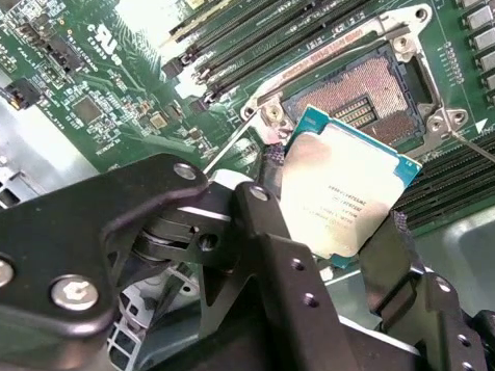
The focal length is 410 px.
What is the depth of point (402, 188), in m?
0.148
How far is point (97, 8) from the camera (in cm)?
18.8
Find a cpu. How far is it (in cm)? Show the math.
Location: (346, 190)
Endpoints: (283, 162), (385, 218)
Span in pixels = √((385 - 283)² + (218 - 162)²) = 116 px
Physical span ≈ 4.3 cm
Distance = focal length · physical span / span in pixels = 410 · 4.3 / 116 = 15.2 cm
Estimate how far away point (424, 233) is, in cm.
25.8
